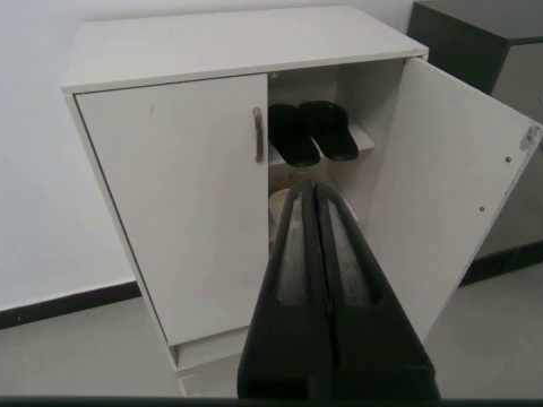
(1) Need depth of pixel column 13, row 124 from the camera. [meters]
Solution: 0.811
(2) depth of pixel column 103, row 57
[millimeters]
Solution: 568
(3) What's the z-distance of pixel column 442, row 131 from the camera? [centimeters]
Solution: 62.3
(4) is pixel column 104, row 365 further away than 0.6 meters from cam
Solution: Yes.
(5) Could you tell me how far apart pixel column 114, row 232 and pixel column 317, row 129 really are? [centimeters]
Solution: 63.9
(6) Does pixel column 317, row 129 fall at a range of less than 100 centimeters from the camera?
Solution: Yes.
